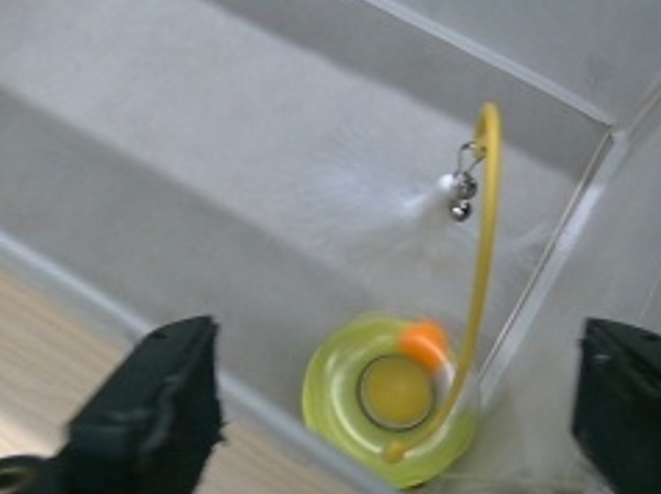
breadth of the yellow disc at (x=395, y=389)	4 centimeters.
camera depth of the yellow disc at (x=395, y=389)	30 centimeters.
